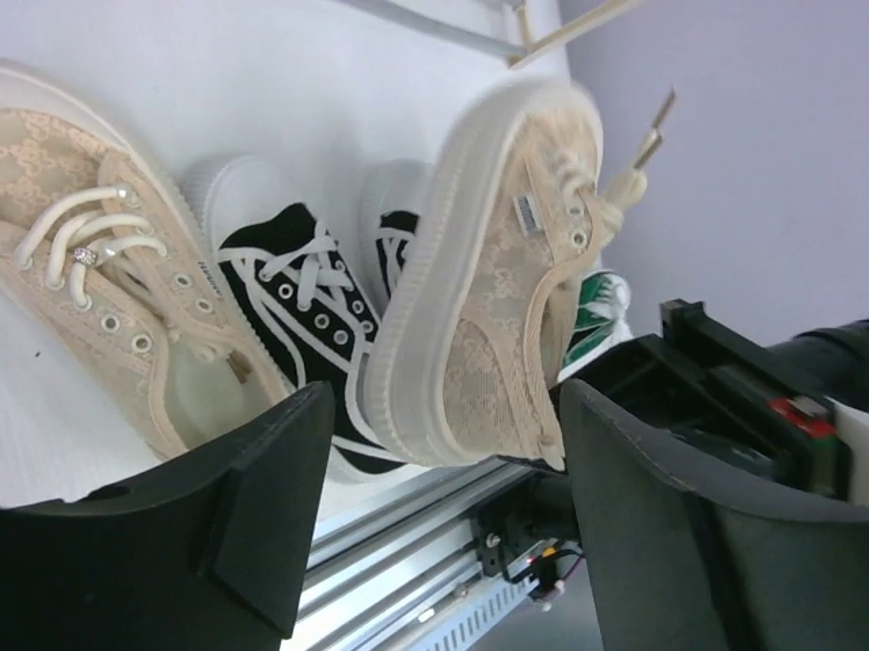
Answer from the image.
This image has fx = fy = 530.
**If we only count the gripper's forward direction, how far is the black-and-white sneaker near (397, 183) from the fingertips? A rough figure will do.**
0.28 meters

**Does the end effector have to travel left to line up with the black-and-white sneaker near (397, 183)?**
yes

